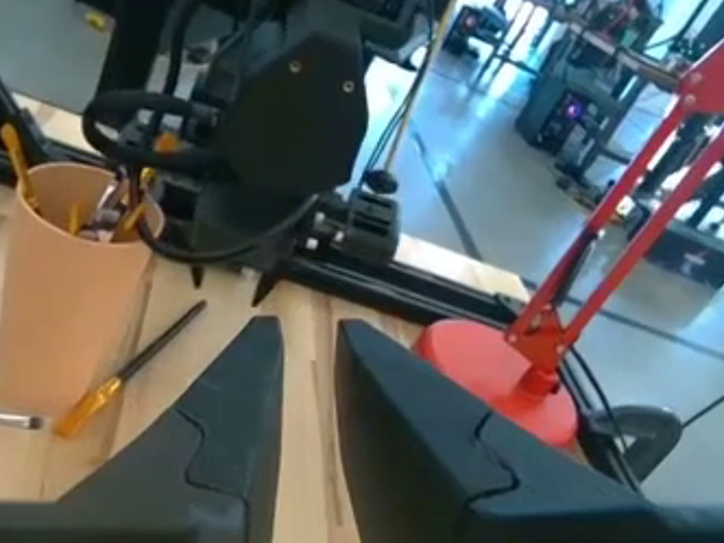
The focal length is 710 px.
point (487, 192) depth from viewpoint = 397.3 centimeters
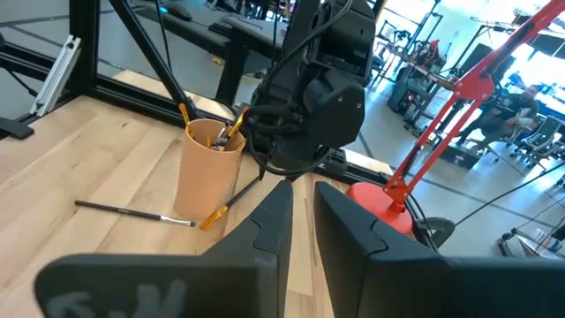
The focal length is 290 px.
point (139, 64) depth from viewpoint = 266.6 centimeters
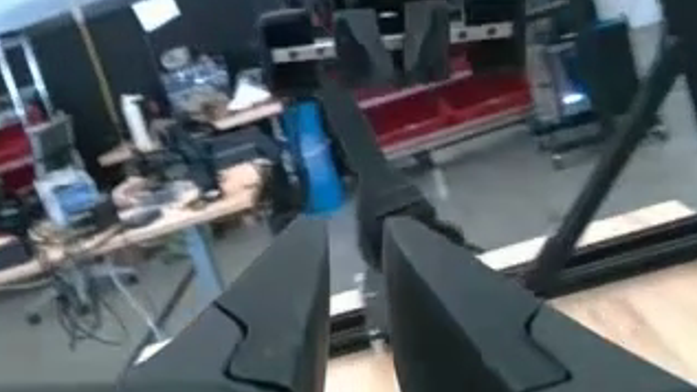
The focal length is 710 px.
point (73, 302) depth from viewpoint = 409.9 centimeters
